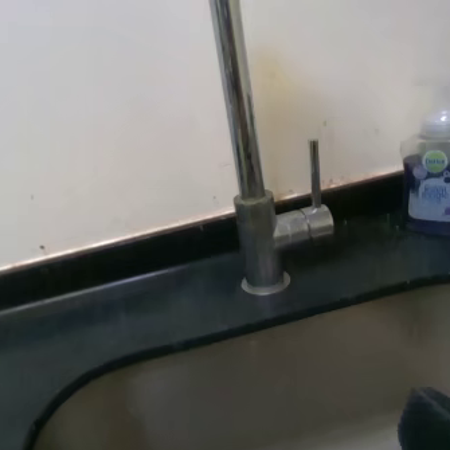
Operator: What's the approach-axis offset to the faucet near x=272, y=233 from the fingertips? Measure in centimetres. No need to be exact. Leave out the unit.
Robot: 31
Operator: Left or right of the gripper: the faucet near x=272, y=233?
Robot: right
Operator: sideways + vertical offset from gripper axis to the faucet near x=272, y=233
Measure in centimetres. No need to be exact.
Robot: 8 right, 11 down
